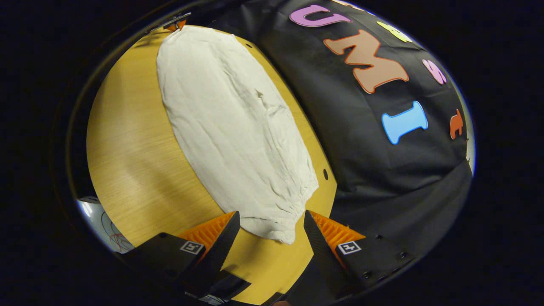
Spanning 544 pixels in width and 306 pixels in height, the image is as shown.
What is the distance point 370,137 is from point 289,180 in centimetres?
50.5

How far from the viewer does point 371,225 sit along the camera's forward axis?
0.538 metres

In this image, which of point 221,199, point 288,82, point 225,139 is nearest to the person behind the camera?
point 221,199

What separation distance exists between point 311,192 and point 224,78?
39.0 centimetres

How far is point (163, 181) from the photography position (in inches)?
4.35

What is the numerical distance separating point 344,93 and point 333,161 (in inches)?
15.82

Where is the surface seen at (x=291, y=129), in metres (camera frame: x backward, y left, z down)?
(-0.441, -0.063, -0.102)

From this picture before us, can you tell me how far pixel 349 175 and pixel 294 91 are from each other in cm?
59.7

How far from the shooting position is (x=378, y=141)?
19.45 inches

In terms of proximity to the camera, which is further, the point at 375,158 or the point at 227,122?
the point at 375,158

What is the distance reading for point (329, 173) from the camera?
0.649 metres

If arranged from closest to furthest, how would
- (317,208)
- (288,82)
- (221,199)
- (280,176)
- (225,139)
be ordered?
1. (221,199)
2. (225,139)
3. (280,176)
4. (317,208)
5. (288,82)

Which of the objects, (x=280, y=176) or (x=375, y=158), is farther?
(x=375, y=158)

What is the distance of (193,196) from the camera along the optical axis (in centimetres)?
13.4

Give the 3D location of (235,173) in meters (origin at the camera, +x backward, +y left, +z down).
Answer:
(-0.192, 0.055, 0.029)

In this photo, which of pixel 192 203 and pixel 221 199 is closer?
pixel 192 203

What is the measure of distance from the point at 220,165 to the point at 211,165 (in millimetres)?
14

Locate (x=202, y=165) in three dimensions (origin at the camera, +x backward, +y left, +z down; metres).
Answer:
(-0.158, 0.090, 0.014)

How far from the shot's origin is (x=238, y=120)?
0.236 meters

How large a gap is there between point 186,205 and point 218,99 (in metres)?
0.203

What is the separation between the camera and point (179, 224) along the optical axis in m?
0.103

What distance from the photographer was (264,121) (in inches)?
10.96

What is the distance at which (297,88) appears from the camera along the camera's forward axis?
60.3 centimetres
